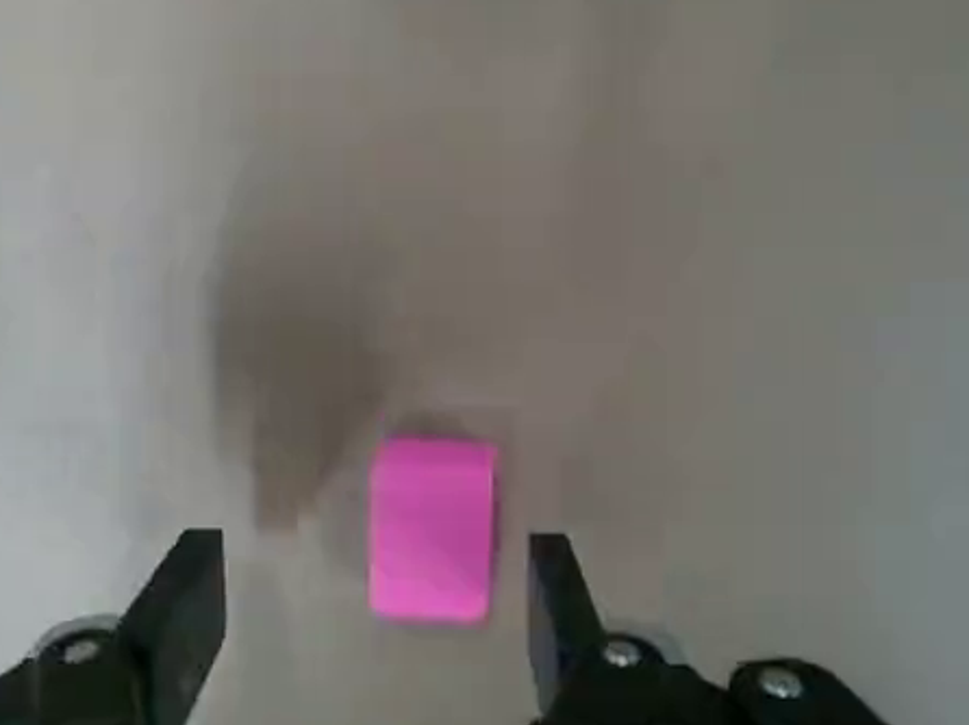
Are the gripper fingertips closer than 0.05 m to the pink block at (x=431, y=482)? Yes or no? Yes
